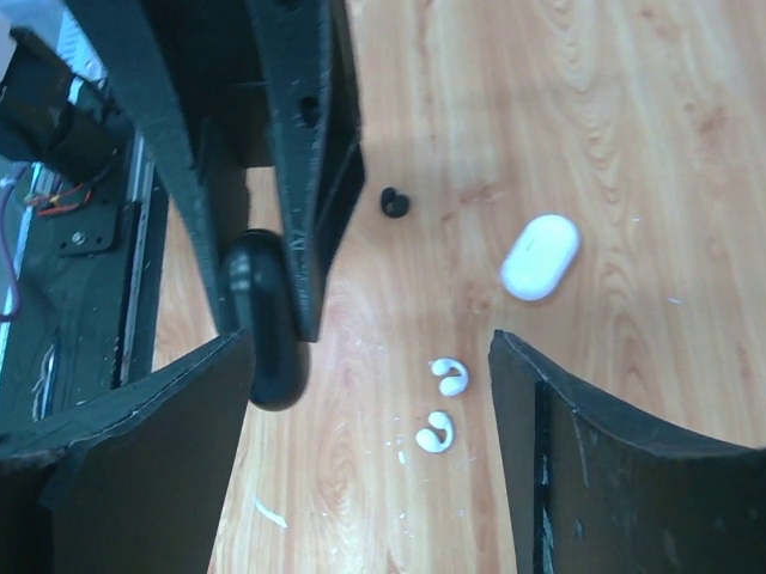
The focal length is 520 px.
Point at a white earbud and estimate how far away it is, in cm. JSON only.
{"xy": [426, 439], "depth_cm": 35.6}
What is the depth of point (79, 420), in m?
0.084
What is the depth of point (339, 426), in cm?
38.2
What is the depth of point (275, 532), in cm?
37.0
